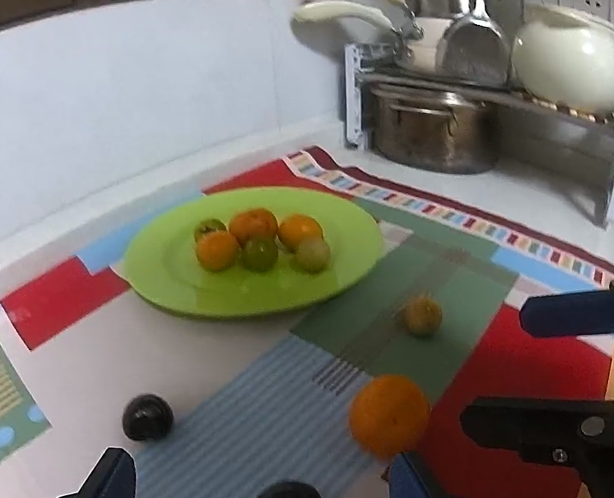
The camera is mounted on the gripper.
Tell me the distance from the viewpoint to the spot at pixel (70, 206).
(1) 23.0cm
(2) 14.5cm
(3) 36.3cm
3

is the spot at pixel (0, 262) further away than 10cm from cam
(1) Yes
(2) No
1

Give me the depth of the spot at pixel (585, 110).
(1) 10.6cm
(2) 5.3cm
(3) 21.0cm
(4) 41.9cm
4

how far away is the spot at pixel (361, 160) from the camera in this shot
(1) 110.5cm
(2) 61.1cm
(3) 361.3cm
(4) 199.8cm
2

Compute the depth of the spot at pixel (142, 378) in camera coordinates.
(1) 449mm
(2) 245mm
2

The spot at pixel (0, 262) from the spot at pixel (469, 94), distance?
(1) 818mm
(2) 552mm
2

